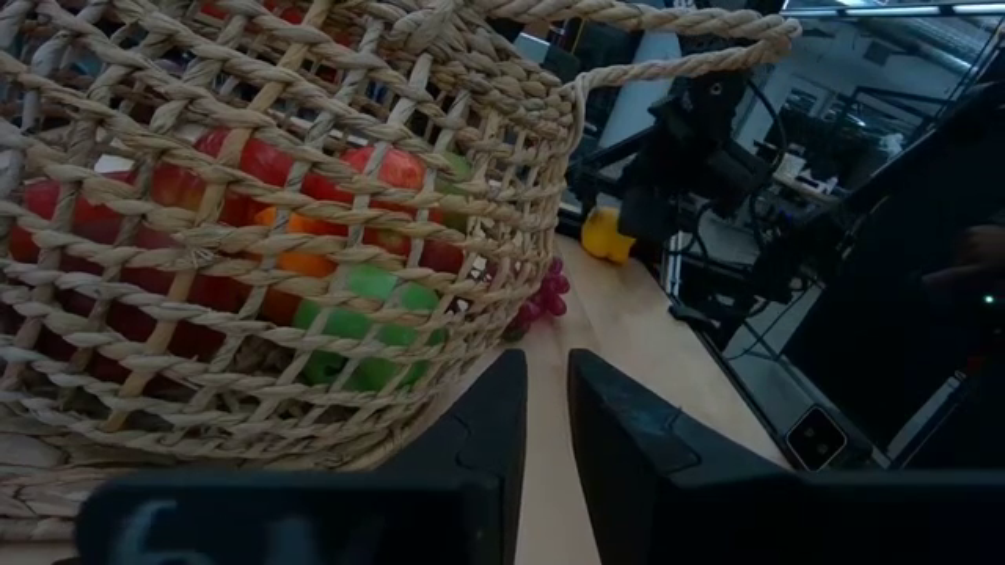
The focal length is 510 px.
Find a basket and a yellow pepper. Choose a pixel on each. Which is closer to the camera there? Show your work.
Basket: pixel (285, 162), depth ≈ 19.0 cm
Yellow pepper: pixel (605, 244), depth ≈ 72.4 cm
Comparison: 19.0 < 72.4
Closer: basket
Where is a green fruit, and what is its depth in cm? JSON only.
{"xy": [371, 281], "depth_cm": 21.2}
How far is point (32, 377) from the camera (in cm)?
19.1
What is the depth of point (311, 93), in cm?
18.3
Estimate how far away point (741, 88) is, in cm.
54.5
